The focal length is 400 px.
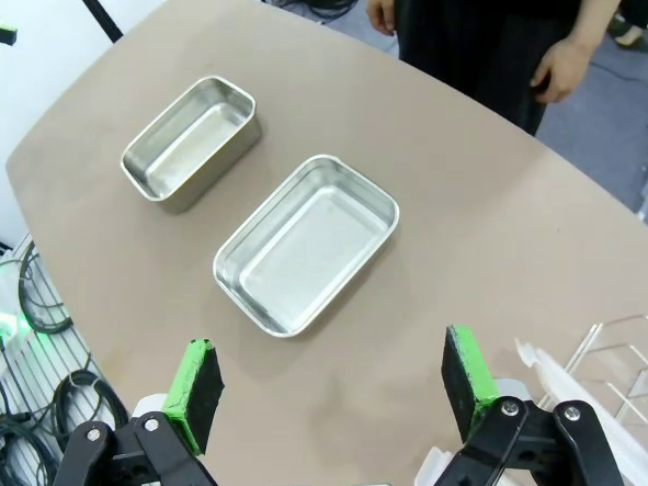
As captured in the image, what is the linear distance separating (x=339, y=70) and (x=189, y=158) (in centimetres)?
25.3

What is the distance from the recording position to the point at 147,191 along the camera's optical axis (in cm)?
51.3

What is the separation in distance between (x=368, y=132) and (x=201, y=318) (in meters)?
0.312

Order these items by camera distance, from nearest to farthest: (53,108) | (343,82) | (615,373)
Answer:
(615,373), (343,82), (53,108)

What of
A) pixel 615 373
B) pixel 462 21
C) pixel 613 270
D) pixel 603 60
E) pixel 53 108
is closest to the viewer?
pixel 615 373

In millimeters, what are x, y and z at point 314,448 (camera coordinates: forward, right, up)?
(374, -10, -211)

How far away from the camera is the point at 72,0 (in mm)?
1012

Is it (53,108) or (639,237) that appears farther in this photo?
(53,108)

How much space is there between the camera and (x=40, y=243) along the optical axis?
0.551m

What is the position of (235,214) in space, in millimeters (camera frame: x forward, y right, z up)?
(492, -111, 36)

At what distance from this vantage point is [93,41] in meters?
1.189

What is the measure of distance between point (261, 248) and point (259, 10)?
48.0 centimetres

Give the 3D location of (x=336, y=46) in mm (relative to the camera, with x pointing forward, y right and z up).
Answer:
(574, 19, 307)

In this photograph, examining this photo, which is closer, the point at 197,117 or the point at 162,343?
the point at 162,343

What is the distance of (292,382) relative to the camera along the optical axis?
404 millimetres

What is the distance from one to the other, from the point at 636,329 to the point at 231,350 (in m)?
0.466

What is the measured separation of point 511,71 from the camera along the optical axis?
2.031 ft

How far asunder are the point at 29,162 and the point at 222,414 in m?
0.642

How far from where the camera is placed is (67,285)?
50.6 centimetres

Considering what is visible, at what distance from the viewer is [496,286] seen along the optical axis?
400 mm

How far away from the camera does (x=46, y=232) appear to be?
0.555 meters

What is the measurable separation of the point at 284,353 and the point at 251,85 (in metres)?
0.400

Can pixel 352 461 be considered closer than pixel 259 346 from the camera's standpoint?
Yes
